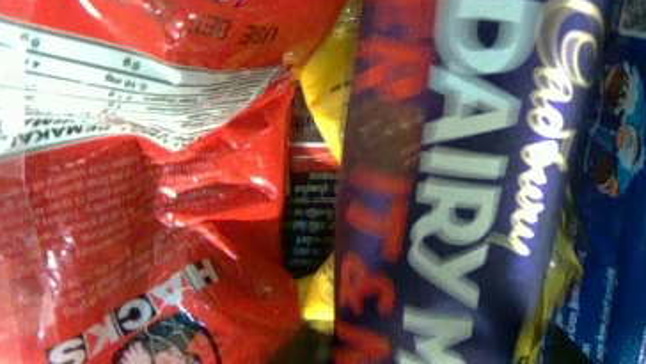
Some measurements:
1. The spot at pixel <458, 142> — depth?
About 0.069 m
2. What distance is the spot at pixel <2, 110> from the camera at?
About 0.091 m
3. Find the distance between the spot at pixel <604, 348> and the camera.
About 0.089 m
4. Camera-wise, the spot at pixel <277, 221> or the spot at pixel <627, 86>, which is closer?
The spot at pixel <627, 86>
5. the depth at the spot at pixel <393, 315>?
About 0.078 m
